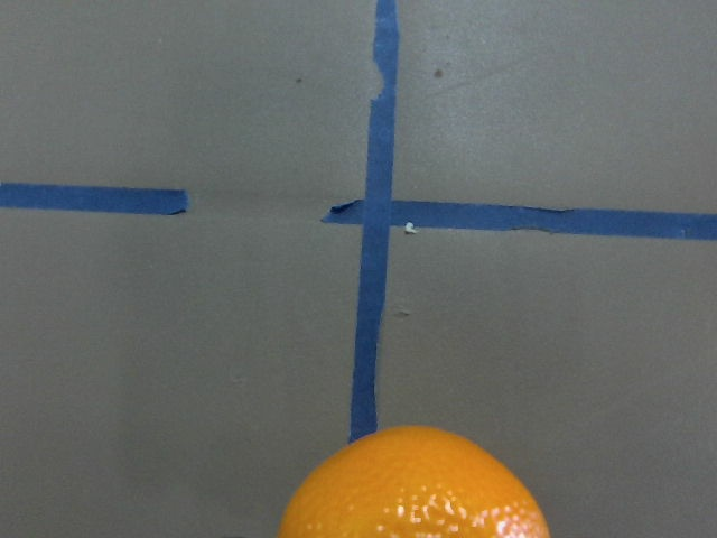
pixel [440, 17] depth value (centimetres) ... 20.9
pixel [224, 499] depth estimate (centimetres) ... 18.0
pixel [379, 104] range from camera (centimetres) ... 20.3
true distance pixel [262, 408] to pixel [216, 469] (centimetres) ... 2.6
